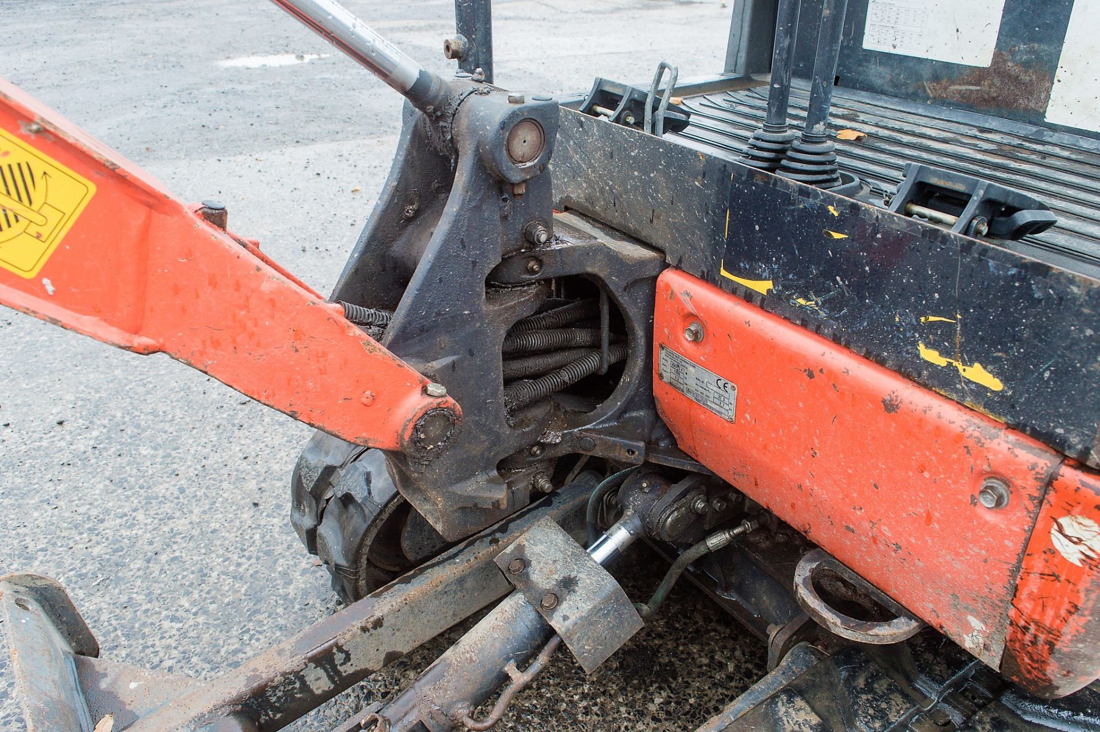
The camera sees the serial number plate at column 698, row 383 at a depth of 5.2 ft.
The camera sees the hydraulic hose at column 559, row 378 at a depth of 5.4 ft.
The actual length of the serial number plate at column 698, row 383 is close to 0.4 ft.
